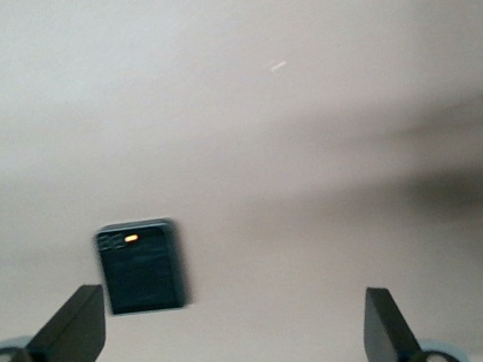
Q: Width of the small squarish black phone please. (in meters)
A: roughly 0.076 metres
